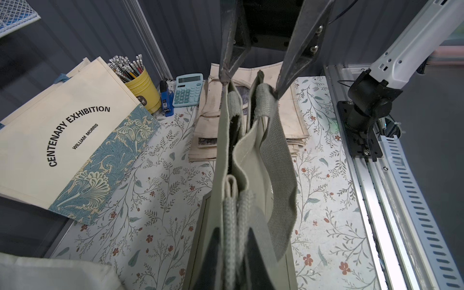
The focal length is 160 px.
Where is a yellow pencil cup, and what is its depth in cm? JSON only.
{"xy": [141, 86], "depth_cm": 53.0}
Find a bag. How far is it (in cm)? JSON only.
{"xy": [76, 137], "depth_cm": 41.5}
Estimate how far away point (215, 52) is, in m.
0.699
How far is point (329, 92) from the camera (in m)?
0.575
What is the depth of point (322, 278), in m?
0.301
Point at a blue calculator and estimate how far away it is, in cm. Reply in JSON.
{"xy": [189, 83], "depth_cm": 68.4}
